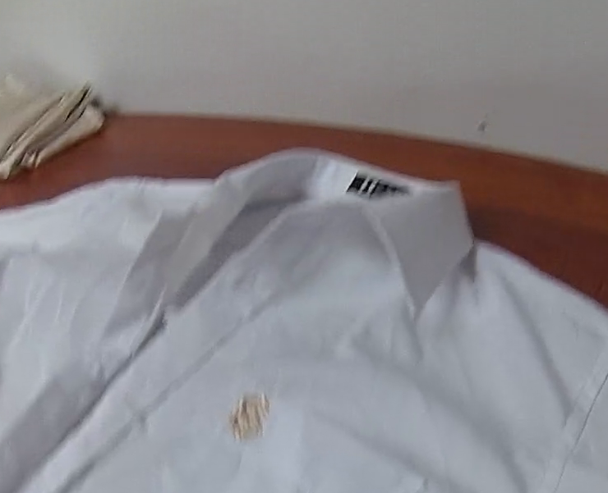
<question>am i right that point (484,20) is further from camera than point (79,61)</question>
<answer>no</answer>
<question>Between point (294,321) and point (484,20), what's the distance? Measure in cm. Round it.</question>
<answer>32</answer>
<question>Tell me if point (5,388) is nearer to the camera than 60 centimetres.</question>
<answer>yes</answer>
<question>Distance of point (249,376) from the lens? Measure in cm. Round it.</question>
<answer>32</answer>
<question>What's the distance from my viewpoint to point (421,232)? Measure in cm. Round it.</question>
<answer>38</answer>
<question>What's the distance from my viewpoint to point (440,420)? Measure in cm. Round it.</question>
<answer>27</answer>
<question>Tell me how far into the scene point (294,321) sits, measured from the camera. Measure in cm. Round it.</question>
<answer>36</answer>
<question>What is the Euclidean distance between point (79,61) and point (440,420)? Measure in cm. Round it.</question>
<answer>83</answer>
